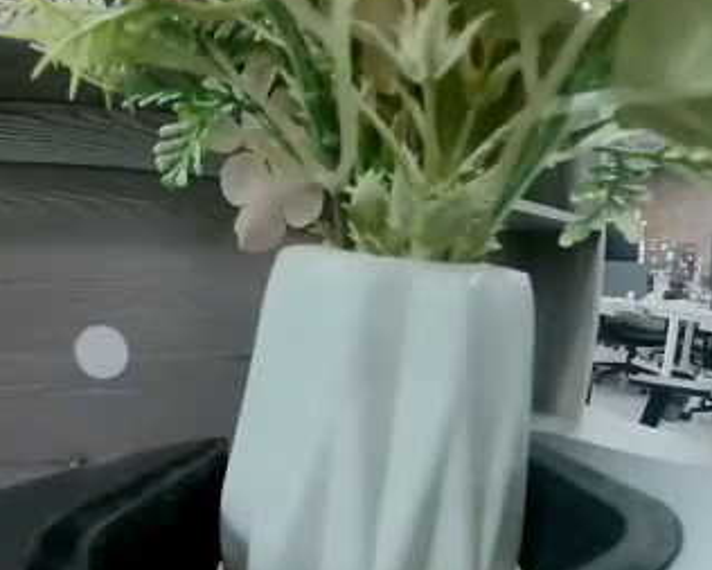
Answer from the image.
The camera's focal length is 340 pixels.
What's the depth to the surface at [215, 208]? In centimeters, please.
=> Roughly 29 cm.
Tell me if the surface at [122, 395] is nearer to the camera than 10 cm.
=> No.
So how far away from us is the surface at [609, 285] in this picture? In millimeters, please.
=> Roughly 1823 mm.
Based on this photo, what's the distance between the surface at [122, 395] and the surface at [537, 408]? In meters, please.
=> Roughly 0.51 m.
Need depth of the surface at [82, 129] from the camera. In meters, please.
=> Roughly 0.22 m.
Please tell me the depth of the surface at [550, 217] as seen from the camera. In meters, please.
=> Roughly 0.33 m.
